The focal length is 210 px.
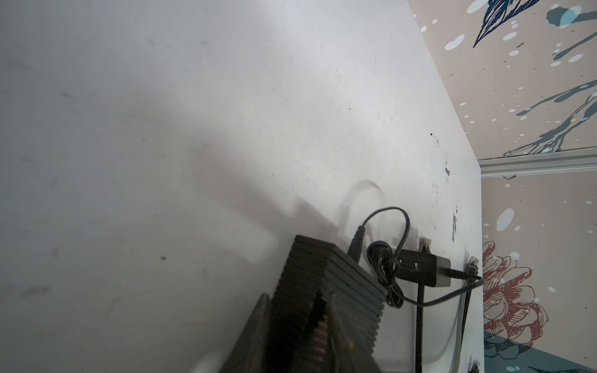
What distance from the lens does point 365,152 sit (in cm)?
17.9

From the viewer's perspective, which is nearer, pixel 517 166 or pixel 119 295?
pixel 119 295

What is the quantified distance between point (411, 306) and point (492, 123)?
51.1 cm

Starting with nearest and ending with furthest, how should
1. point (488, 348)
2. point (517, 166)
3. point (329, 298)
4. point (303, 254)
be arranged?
1. point (329, 298)
2. point (303, 254)
3. point (488, 348)
4. point (517, 166)

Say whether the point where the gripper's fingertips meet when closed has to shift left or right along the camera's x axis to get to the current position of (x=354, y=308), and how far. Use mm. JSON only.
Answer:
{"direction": "right", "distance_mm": 31}

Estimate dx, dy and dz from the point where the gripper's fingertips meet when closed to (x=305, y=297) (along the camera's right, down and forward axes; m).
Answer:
(0.005, -0.001, 0.003)

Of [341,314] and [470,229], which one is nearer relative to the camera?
[341,314]

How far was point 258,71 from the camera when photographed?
0.11m

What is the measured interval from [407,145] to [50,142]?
27.3cm

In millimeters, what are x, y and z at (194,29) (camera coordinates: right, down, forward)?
(-44, -61, 90)

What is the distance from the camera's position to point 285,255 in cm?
11.5

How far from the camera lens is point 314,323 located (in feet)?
0.30

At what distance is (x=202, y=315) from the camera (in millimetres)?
86

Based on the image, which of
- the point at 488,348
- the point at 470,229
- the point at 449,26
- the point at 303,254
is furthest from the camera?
the point at 488,348

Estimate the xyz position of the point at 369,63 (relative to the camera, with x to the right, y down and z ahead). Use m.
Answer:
(0.066, -0.102, 0.192)

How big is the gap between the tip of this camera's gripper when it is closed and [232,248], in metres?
0.04

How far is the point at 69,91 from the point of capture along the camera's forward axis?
6.4 centimetres

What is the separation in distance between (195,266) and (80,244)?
0.04m

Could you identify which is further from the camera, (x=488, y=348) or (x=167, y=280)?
(x=488, y=348)

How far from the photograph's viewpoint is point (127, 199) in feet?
0.23

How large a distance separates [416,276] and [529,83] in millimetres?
464

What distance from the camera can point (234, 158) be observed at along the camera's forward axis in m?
0.10

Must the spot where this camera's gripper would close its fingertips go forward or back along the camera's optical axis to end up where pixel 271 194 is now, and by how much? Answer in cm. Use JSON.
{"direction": "forward", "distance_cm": 1.8}

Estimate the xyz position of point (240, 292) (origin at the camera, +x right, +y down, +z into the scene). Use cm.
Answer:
(-2.6, 4.8, 9.7)

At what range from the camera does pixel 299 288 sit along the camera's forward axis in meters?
0.10

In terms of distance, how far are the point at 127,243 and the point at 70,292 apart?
0.02 m

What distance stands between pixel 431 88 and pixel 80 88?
38.7 cm
